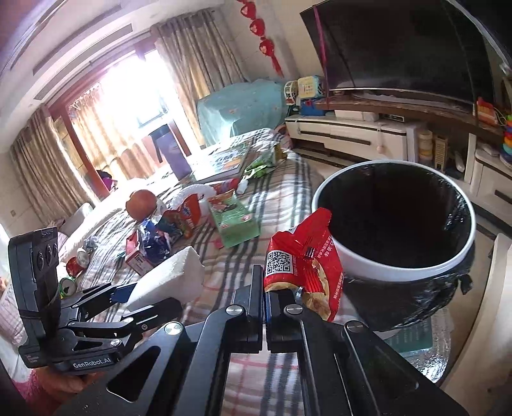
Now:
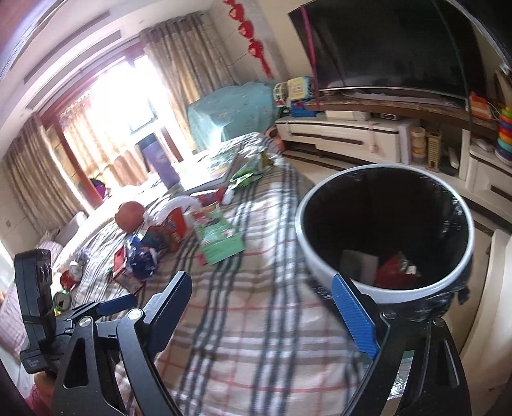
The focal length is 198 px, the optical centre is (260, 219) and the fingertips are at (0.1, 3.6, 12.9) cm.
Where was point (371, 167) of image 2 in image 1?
[381, 162]
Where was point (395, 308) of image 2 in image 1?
[403, 287]
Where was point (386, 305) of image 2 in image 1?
[395, 283]
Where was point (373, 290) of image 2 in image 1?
[384, 267]
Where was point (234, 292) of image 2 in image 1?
[250, 273]
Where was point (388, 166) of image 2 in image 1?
[396, 162]
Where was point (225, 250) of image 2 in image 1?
[241, 234]
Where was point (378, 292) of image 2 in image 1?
[388, 269]
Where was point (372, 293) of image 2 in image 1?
[382, 271]
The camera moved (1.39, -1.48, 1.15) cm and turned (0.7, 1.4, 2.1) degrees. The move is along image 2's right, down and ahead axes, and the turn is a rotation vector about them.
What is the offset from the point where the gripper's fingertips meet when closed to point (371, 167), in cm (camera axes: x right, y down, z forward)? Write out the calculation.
In image 1: (381, 162)
Lens distortion: too large to triangulate
Depth ≈ 24.0 cm
Right of the camera ≈ 15.8 cm
Down from the camera ≈ -7.4 cm
From the fingertips = (right, down, depth) - fingertips = (15.8, -7.4, 24.0) - (0.1, 3.6, 12.9) = (15.7, -11.0, 11.1) cm
Between the fingers? no
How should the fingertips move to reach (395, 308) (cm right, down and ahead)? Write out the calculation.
In image 1: (403, 287)
Lens distortion: too large to triangulate
Depth ≈ 11.0 cm
Right of the camera ≈ 10.0 cm
Down from the camera ≈ 6.6 cm
From the fingertips = (right, down, depth) - fingertips = (10.0, 6.6, 11.0) - (0.1, 3.6, 12.9) = (9.9, 3.0, -1.9) cm
Between the fingers? no
